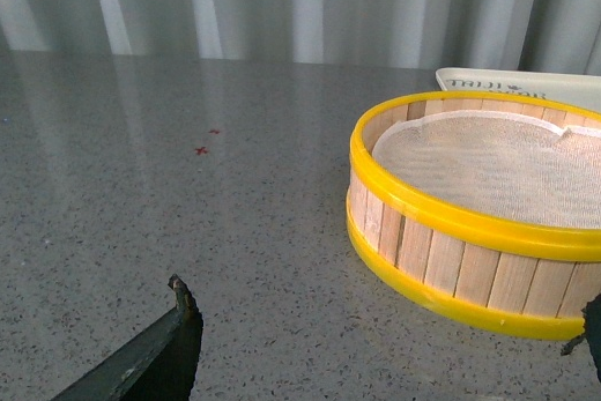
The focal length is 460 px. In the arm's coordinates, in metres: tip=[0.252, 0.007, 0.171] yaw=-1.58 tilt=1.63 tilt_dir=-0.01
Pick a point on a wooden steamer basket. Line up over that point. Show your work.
Wooden steamer basket: pixel (489, 272)
Where the gripper would land: below the image
Offset right in the image ≈ 0.061 m
Offset up in the image ≈ 0.108 m
Image right, in the arm's axes = (cos(yaw), sin(yaw)) = (cos(-1.58), sin(-1.58)) = (-0.009, -1.000)
Image up, in the arm's axes = (-sin(yaw), cos(yaw)) = (1.000, -0.009)
Move = offset right × image right + offset up × image up = 0.061 × (-0.009, -1.000) + 0.108 × (1.000, -0.009) = (0.107, -0.062) m
Goal = tip + move = (0.252, 0.007) + (0.107, -0.062) = (0.359, -0.055) m
Length of the move = √(0.107² + (-0.062)²) = 0.124 m
Lined up before moving (within 0.02 m)? 0.124 ≥ 0.02, so no
